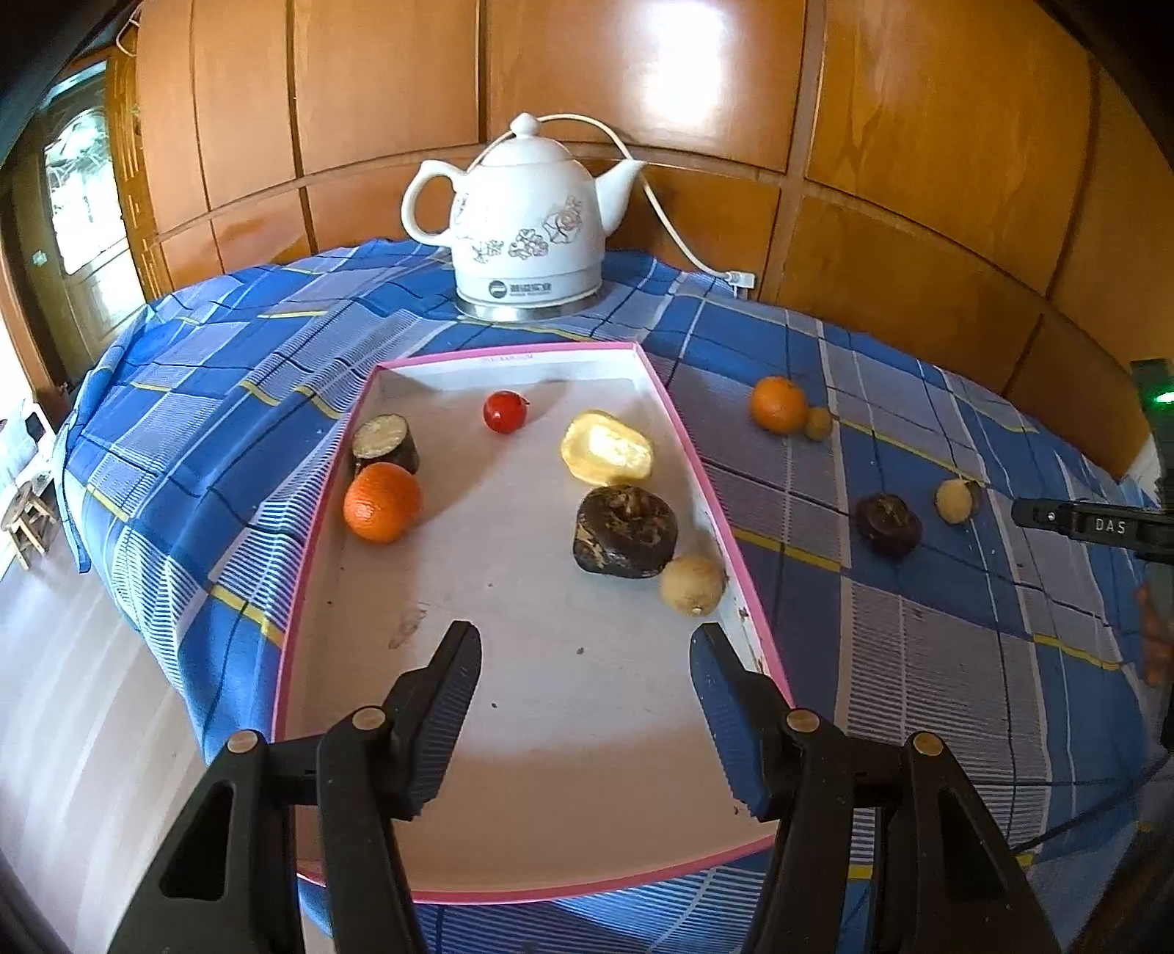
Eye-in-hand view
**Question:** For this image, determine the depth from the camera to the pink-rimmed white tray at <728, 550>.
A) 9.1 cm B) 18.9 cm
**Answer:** B

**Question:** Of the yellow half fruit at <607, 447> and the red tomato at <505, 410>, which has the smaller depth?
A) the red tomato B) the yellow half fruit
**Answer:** B

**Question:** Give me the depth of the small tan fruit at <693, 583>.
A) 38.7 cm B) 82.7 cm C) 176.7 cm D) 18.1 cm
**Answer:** D

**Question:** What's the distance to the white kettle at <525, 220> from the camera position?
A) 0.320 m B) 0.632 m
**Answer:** A

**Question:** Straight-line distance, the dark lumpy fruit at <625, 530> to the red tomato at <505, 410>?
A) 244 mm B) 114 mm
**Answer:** B

